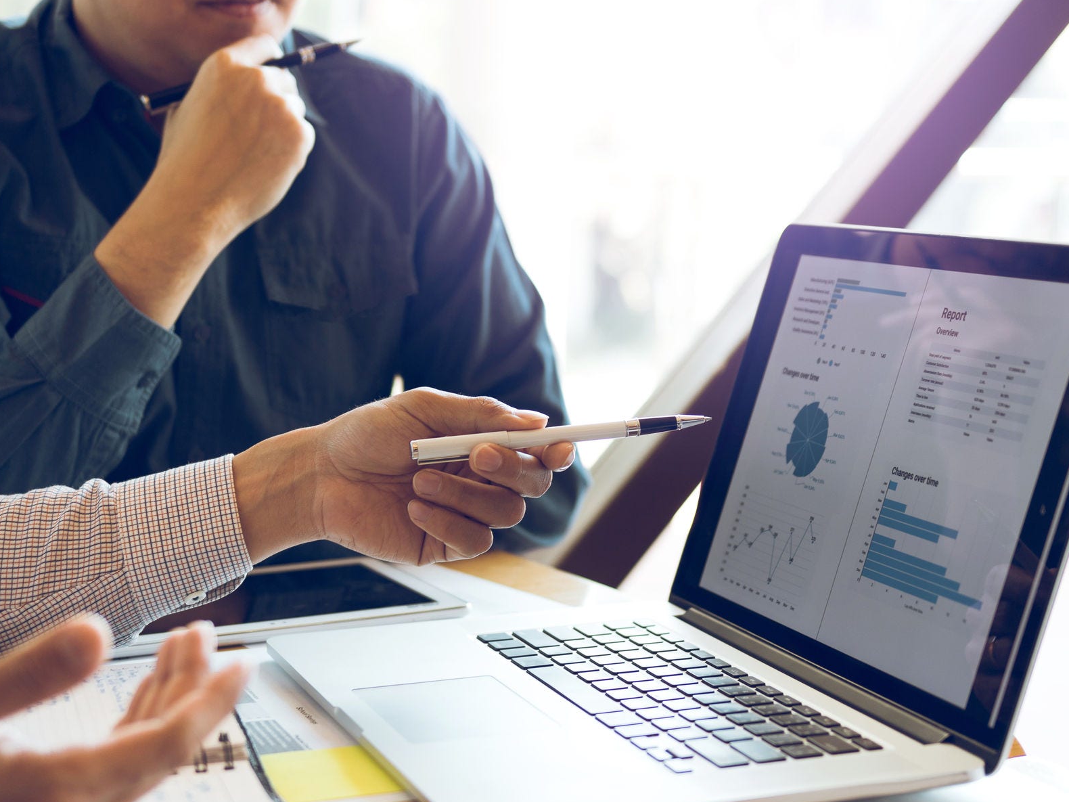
length the white pen at pixel (543, 436) please
14.3 cm
What's the grasp width for the shirt cuff at pixel (97, 346)?
8.8 cm
